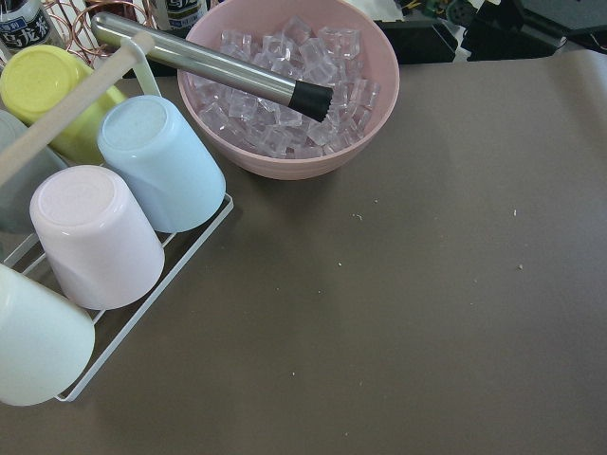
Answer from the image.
**Let me know whether the point at (236, 50) is farther from the camera than 90 cm.**
no

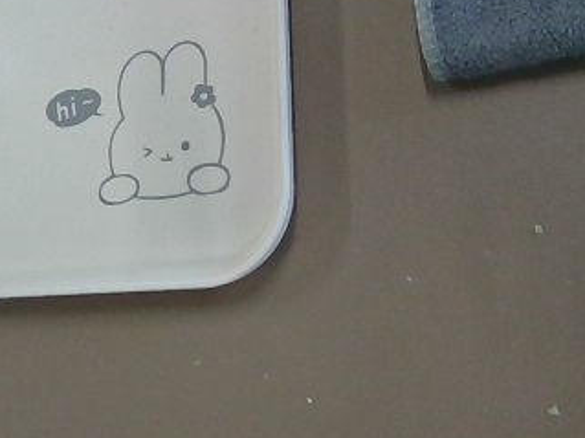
**Let me know whether the point at (85, 63) is farther from the camera than 73 cm.**
no

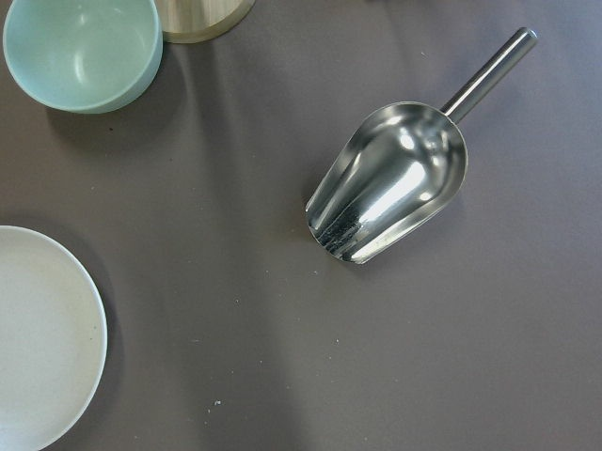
**Let me know whether the point at (53, 361) is farther from the camera than 20 cm.**
yes

